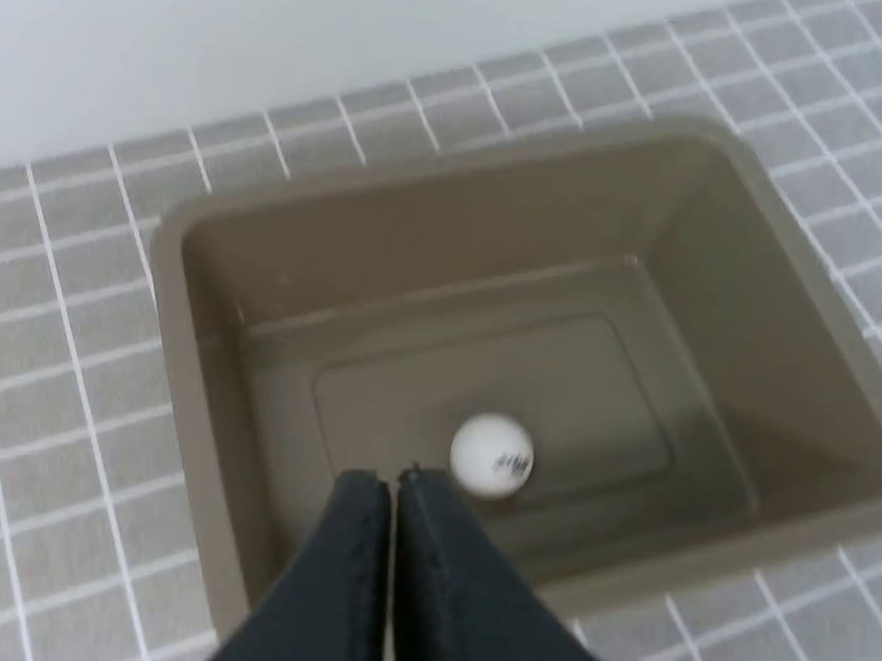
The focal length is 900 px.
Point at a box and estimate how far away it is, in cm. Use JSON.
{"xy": [843, 339], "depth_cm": 42.4}
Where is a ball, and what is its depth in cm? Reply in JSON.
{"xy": [491, 455], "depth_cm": 45.0}
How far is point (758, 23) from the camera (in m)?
0.69
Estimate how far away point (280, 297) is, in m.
0.47
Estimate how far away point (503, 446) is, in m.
0.45
